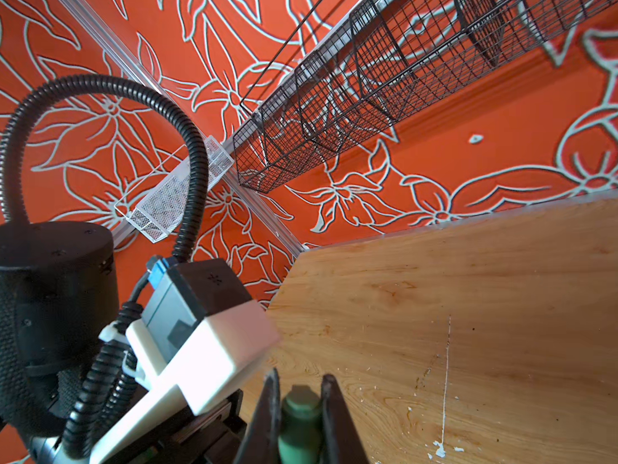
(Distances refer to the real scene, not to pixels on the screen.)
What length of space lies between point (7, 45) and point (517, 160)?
3.439 feet

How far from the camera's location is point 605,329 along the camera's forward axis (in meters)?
0.314

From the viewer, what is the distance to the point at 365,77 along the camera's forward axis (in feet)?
1.563

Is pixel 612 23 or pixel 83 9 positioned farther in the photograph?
pixel 83 9

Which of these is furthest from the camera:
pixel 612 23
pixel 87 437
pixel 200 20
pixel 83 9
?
pixel 83 9

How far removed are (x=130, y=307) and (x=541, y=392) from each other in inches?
15.79

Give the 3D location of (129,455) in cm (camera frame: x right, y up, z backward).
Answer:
(-7.8, -9.1, -12.2)

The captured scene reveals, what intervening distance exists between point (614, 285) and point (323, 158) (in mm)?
497

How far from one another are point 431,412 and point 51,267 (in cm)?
41.8

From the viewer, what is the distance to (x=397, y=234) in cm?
68.6

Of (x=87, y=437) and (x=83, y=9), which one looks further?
(x=83, y=9)

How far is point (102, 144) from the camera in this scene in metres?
0.687

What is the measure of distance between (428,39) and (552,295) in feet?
1.182

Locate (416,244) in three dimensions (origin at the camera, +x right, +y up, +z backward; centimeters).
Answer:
(22.7, -2.3, -60.5)

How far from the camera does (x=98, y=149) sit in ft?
2.234

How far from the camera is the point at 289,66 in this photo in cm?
53.5

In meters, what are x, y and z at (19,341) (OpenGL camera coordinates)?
(-0.134, -0.047, -0.128)

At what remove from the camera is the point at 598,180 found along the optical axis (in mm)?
430

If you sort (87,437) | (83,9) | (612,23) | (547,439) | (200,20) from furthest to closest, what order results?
(83,9) → (200,20) → (612,23) → (547,439) → (87,437)

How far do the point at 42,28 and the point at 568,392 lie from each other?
3.713 ft

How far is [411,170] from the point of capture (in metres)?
0.576

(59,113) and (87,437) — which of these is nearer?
(87,437)

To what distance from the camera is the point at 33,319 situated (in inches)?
5.05
